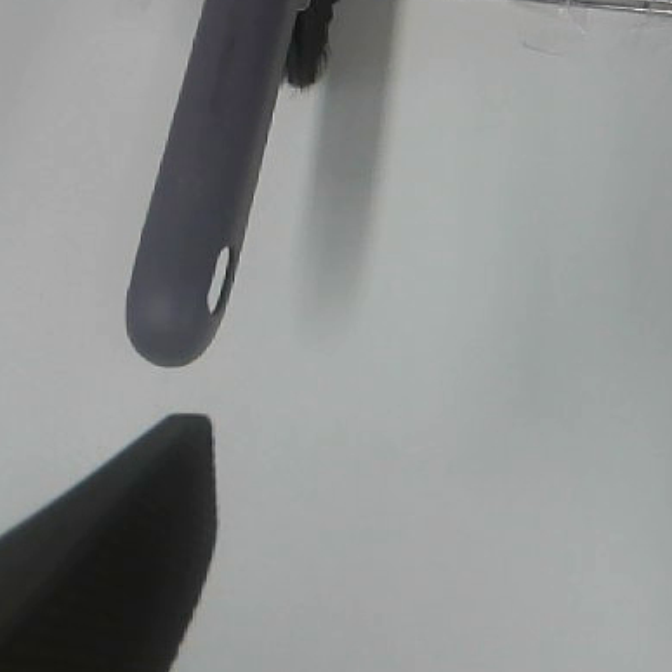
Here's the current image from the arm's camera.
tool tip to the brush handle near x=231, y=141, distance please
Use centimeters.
~18.2 centimeters
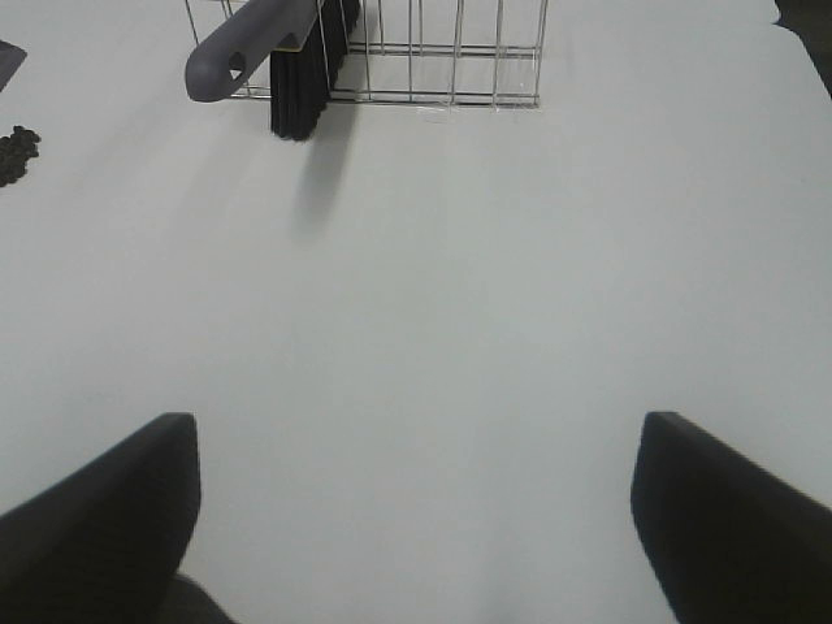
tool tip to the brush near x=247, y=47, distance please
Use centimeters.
~34.7 centimeters
